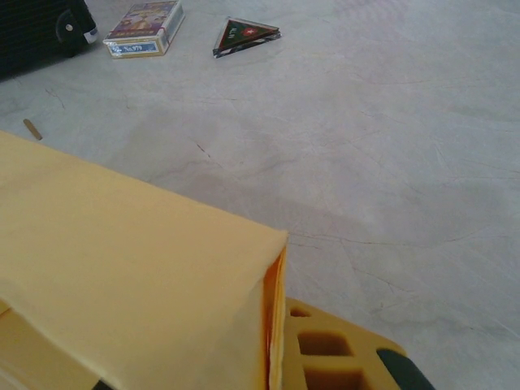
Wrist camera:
* **axial distance tip to the thin wooden stick:** 207mm
* **jaw tips to the box @ (145, 32) forward along the tool axis:** 287mm
* **wrist cam up-down from the gripper axis to the box @ (145, 32):** up by 79mm
* **the thin wooden stick offset from gripper (L/R):** left by 201mm
* **left or right from the jaws to the box @ (145, 32):** left
